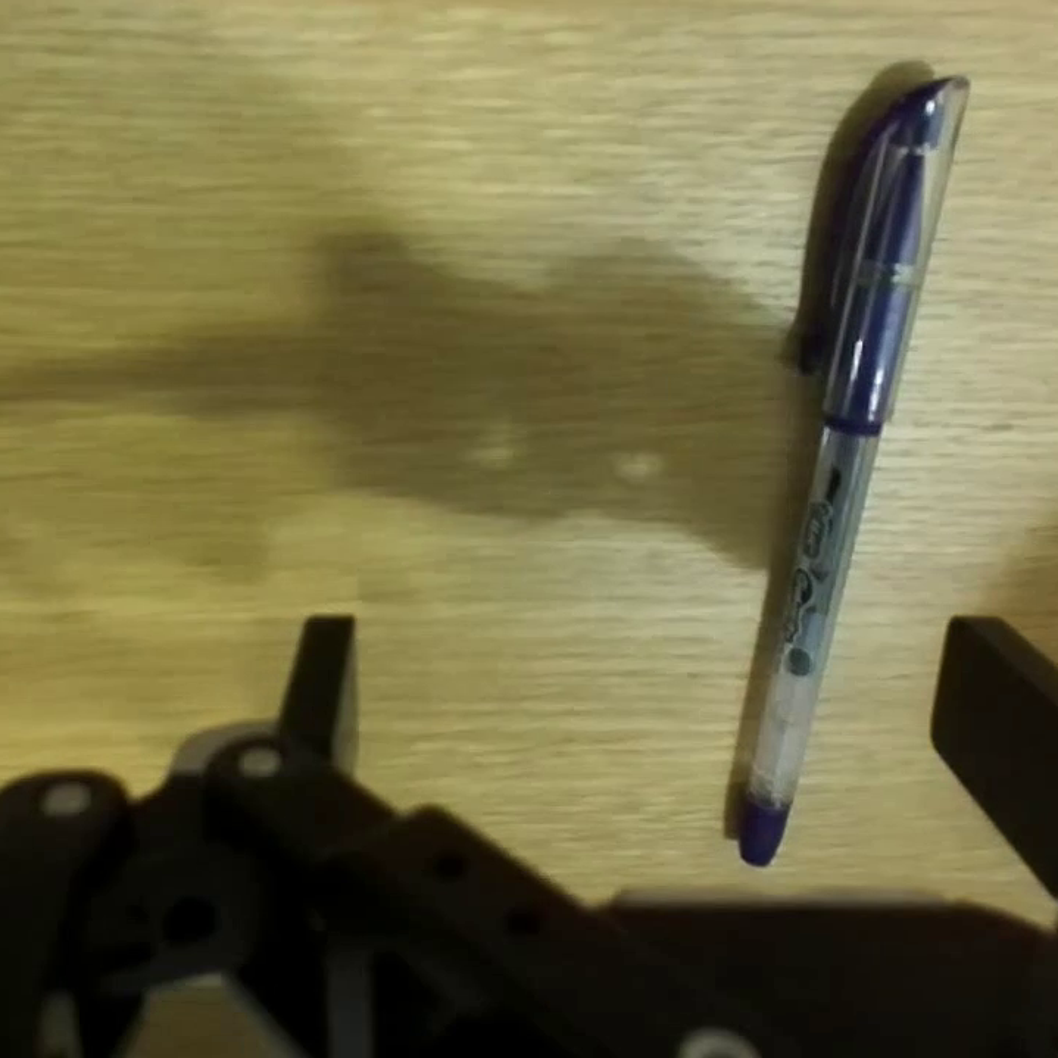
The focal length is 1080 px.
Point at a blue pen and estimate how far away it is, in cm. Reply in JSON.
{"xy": [873, 353], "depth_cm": 17.2}
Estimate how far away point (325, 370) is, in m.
0.177
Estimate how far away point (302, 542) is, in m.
0.189
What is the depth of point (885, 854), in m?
0.223
